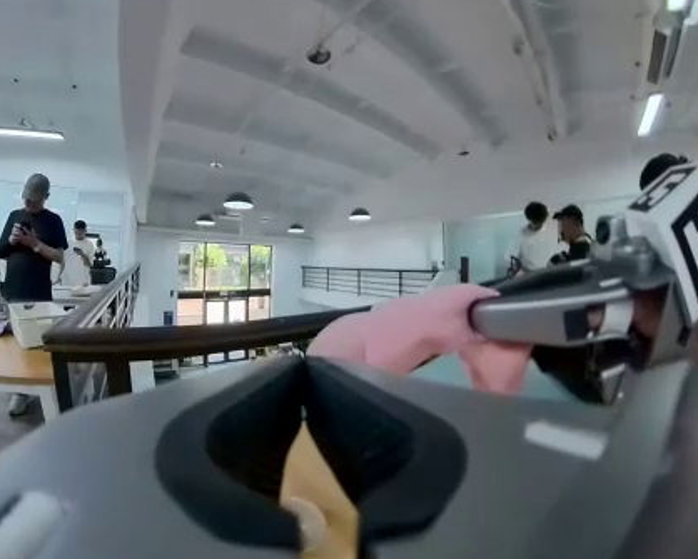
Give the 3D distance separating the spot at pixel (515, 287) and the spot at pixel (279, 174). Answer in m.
About 6.79 m.
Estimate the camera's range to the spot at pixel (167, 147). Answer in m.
4.06 m.
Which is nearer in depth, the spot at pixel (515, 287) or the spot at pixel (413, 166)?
It's the spot at pixel (515, 287).
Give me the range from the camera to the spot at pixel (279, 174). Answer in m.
It's about 6.08 m away.
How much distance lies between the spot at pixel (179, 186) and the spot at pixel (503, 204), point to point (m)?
My estimate is 8.45 m.
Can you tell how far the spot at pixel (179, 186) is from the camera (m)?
Estimated at 5.67 m.
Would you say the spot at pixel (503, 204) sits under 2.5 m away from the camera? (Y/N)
N
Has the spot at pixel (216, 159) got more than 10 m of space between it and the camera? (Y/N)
N
